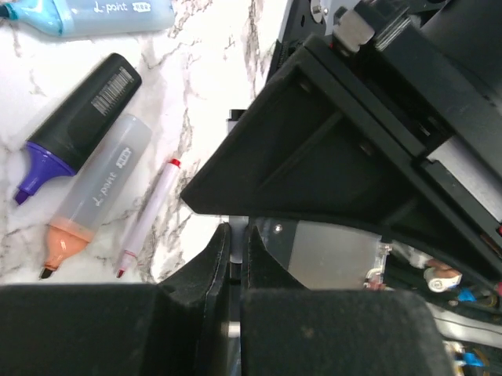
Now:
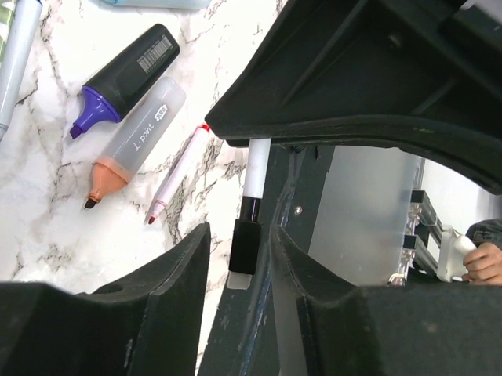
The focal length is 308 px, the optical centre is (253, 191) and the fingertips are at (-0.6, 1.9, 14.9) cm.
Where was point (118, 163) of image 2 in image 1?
[77, 223]
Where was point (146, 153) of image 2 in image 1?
[109, 204]
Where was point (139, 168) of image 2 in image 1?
[102, 221]
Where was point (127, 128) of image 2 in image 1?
[85, 181]
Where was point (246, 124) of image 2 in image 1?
[222, 206]
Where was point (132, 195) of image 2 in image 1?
[96, 249]
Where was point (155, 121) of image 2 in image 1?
[118, 168]
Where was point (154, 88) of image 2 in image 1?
[114, 129]
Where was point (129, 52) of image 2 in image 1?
[81, 93]
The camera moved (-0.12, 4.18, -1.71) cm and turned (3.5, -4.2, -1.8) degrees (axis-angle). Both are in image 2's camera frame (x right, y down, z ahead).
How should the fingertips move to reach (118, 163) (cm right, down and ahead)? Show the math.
In image 1: (77, 223)
Lens distortion: small
Without the rotation = (77, 223) rotated by (-3.5, 4.2, 1.8) degrees = (103, 236)
Parallax in y = 236 − 163 = 73 px
Pixels from centre = 236 − 191 = 45 px
Depth = (focal length × move down − pixels from centre × move ahead) / parallax = (308 × 4.18 − 45 × (-1.71)) / 73 = (1287.44 − (-76.95)) / 73 = 1364.39 / 73 = 18.7 cm
Right of the camera = (x − centre x) × depth / focal length = (118 − 253) × 18.7 / 308 = -8.2 cm
Down from the camera = (y − centre y) × depth / focal length = (163 − 191) × 18.7 / 308 = -1.7 cm
Offset = (right, down, depth) − fingertips = (-8.2, -1.7, 18.7) − (-0.6, 1.9, 14.9) = (-7.6, -3.6, 3.8) cm
Is that point where the fingertips would close? no
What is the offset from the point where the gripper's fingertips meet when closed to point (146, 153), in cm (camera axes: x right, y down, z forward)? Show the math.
In image 1: (109, 204)
Lens distortion: small
Without the rotation = (109, 204) rotated by (-3.5, 4.2, 1.8) degrees = (135, 218)
Parallax in y = 218 − 153 = 65 px
Pixels from centre = 218 − 191 = 27 px
Depth = (focal length × move down − pixels from centre × move ahead) / parallax = (308 × 4.18 − 27 × (-1.71)) / 65 = (1287.44 − (-46.17)) / 65 = 1333.61 / 65 = 20.5 cm
Right of the camera = (x − centre x) × depth / focal length = (146 − 253) × 20.5 / 308 = -7.1 cm
Down from the camera = (y − centre y) × depth / focal length = (153 − 191) × 20.5 / 308 = -2.5 cm
Offset = (right, down, depth) − fingertips = (-7.1, -2.5, 20.5) − (-0.6, 1.9, 14.9) = (-6.5, -4.4, 5.6) cm
Is that point where the fingertips would close? no
